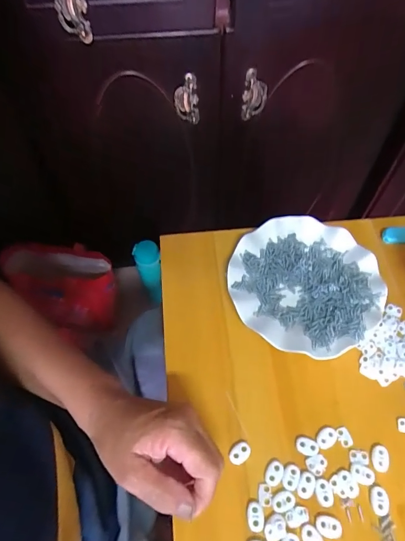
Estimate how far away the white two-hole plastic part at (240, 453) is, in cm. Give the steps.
Endpoints: (239, 441), (239, 465)
True span ≈ 2.5 cm
Apparent span = 465 - 441 = 24 px
Focal length ≈ 370 px
Distance from the camera = focal length * true span / apparent span = 370 * 2.5 / 24 = 38.5 cm
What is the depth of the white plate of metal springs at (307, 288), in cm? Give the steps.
Endpoints: (227, 288), (387, 288)
True span ≈ 19.7 cm
Apparent span = 387 - 227 = 160 px
Distance from the camera = focal length * true span / apparent span = 370 * 19.7 / 160 = 45.6 cm
